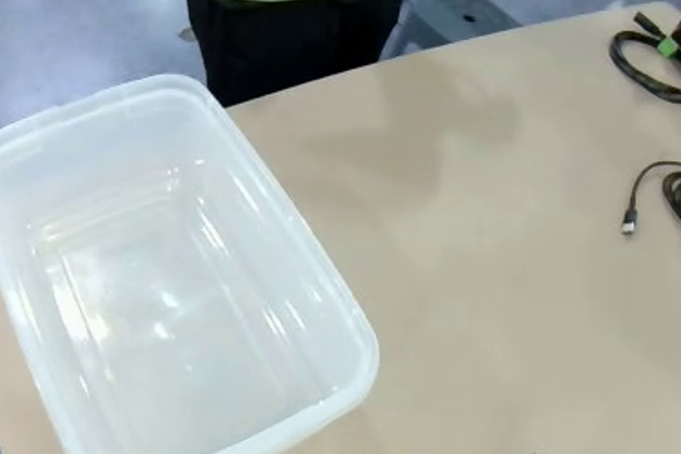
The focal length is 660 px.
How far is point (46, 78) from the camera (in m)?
1.928
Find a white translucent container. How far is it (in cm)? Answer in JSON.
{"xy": [197, 336], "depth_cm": 53.2}
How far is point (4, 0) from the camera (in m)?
2.143
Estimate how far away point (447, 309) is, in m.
0.589
